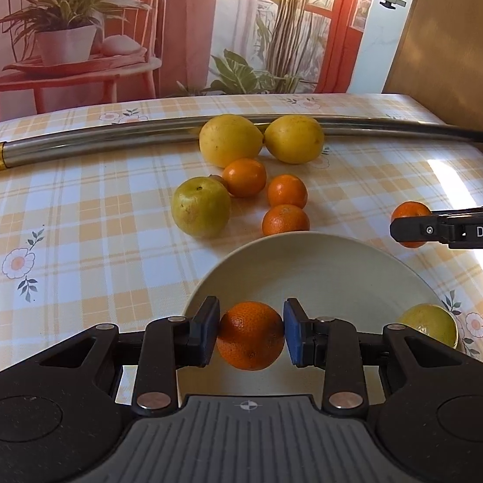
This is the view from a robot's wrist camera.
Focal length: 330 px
true width of the yellow-green fruit at (229, 137) - 58 mm.
distant one of the orange at (251, 331), the cream plate - The cream plate.
camera depth of the yellow-green fruit at (229, 137) - 293 mm.
